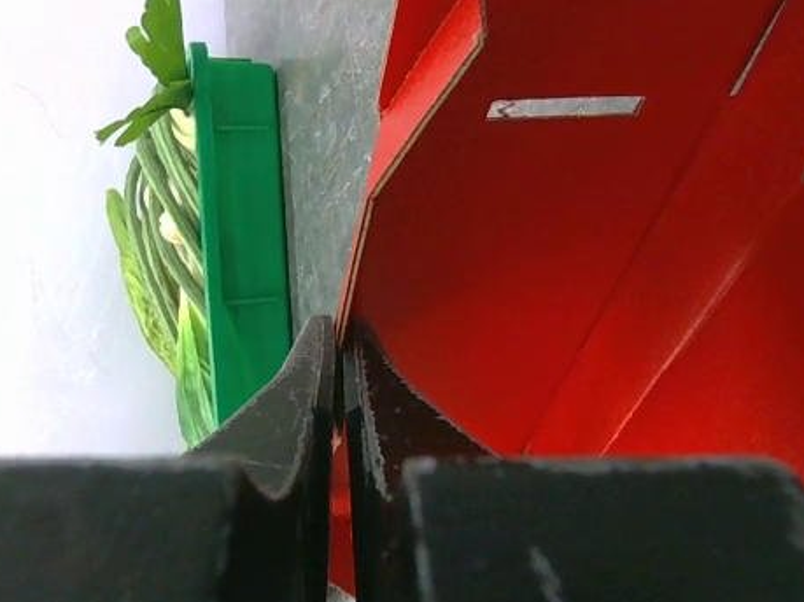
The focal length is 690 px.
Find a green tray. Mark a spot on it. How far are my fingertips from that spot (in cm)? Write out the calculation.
Where the fingertips would meet: at (338, 335), depth: about 14.9 cm
Green tray: at (237, 97), depth: about 48.8 cm
Forward = object depth - fingertip depth = 48.8 - 14.9 = 33.9 cm
Right of the fingertips: about -7.7 cm
Down from the fingertips: about -12.8 cm
Distance = sqrt(forward^2 + right^2 + down^2) = sqrt(33.9^2 + (-7.7)^2 + (-12.8)^2) = 37.0 cm
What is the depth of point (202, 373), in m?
0.515
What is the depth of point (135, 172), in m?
0.559
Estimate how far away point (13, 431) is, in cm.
69.8
